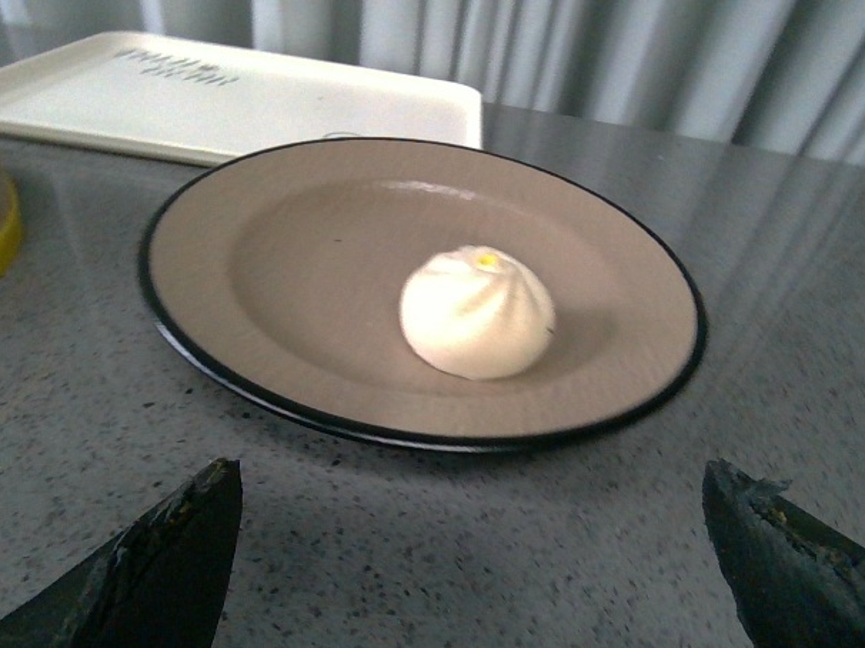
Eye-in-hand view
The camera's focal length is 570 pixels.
**From the tips of the fingers, how far is it to the tan plate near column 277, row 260 in m?**
~0.173 m

